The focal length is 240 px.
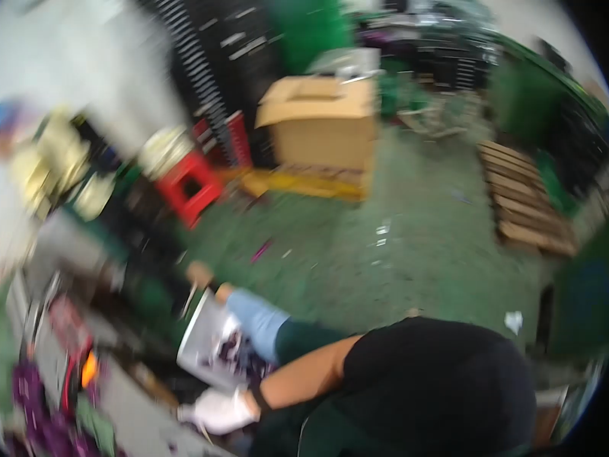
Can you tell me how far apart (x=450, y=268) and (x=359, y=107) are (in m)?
1.113

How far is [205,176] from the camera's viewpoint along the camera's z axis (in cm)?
154.7

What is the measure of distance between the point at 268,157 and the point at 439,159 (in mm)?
1344

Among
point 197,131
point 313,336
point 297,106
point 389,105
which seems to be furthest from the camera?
point 389,105

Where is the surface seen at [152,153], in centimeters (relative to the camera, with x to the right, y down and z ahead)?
(-94.4, -47.9, 119.2)

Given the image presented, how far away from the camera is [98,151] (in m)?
0.924

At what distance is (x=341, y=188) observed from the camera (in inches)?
58.51

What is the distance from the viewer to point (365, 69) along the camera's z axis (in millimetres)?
1196

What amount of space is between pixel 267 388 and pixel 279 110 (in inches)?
45.52

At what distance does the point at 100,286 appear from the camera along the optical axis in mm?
1293

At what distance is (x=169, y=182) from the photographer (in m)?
1.419

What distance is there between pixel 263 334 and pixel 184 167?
4.201 feet

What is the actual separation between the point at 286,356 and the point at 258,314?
0.162 metres

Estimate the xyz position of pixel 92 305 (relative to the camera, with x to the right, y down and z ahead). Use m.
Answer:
(-1.617, 0.623, 1.181)

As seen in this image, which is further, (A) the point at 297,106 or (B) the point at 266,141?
(B) the point at 266,141

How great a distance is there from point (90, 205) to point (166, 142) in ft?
2.433

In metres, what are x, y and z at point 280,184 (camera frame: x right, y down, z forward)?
(-0.164, -0.298, 1.576)

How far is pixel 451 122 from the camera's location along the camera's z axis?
1472 millimetres

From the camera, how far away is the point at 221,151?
145.0cm

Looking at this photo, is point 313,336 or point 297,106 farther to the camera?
point 297,106

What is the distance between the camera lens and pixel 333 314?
121.2 centimetres

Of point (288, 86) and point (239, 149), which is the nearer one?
point (288, 86)

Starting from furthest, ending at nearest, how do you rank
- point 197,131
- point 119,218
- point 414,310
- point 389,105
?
point 389,105 → point 119,218 → point 197,131 → point 414,310
